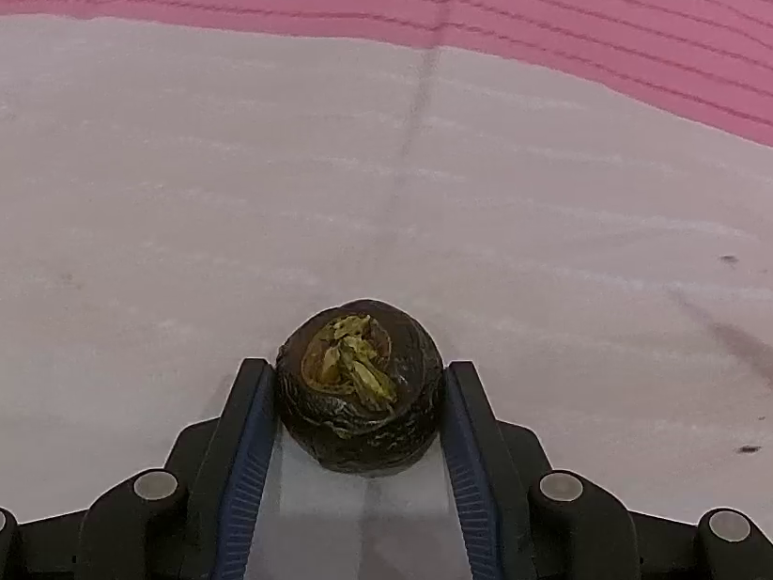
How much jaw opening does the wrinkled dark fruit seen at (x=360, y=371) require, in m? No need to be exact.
I'd put it at 0.03 m.
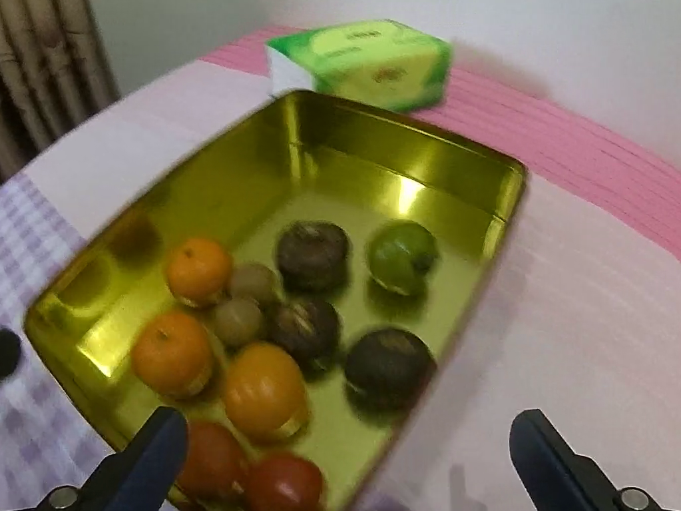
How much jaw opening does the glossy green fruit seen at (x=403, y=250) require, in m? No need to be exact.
I'd put it at 0.03 m.
